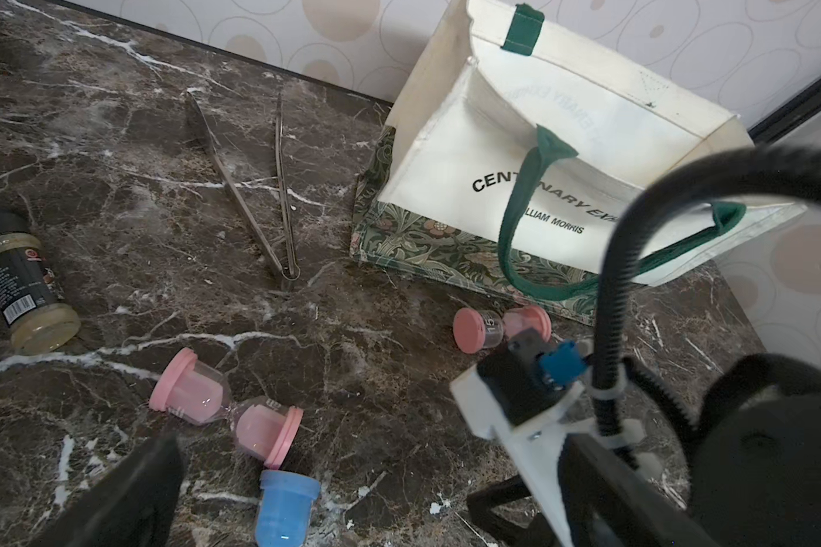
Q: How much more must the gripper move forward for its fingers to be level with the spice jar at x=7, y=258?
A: 18.0 centimeters
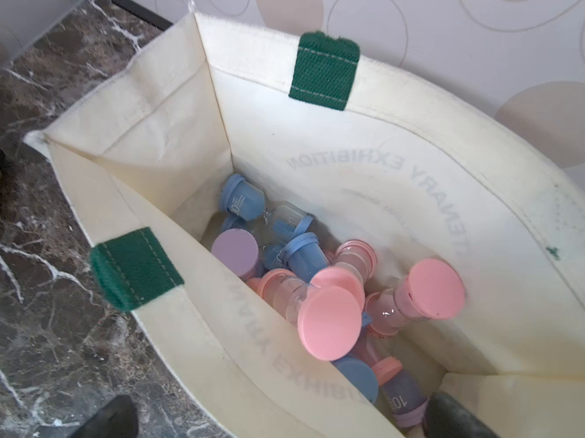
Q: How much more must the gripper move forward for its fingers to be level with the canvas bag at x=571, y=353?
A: 6.4 centimeters
